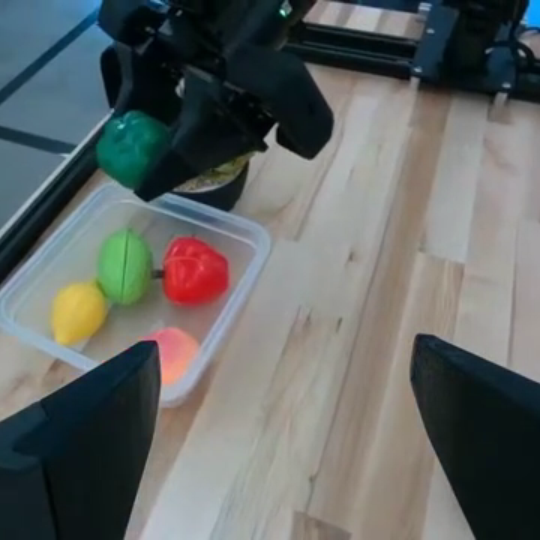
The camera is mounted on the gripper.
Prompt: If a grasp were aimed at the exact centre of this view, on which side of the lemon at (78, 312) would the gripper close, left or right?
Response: right

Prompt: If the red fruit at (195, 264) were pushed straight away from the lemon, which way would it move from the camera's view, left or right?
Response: right

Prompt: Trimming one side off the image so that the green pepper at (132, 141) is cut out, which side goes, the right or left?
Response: left

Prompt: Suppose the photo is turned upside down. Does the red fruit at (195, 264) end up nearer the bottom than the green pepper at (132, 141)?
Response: no

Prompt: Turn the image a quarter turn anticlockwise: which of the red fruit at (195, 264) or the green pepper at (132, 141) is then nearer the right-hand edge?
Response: the red fruit

